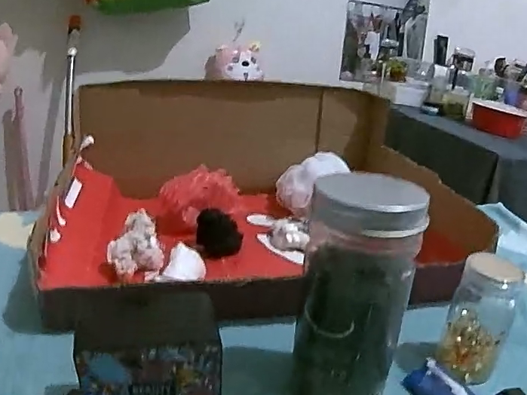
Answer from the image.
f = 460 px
Which border of the frame, right or left, lies furthest from the metal lid?
Left
Is it false or true that the metal lid lies on the side of the black pompom opposite the right?
False
Does the part of the dark patterned box seen at (151, 379) lie within pixel columns 0 to width / 2?
Yes
If you stood in front of the camera, facing it, which way, left or right, would you turn your head to look straight at the dark patterned box seen at (151, 379)?
Right
